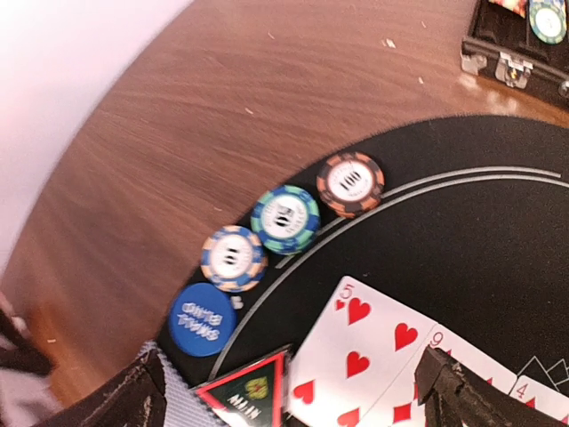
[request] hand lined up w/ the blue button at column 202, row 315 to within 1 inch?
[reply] No
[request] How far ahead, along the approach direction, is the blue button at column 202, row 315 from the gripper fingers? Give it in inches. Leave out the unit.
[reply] 2.9
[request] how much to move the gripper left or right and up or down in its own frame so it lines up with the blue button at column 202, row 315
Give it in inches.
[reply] 2.2 left, 1.8 down
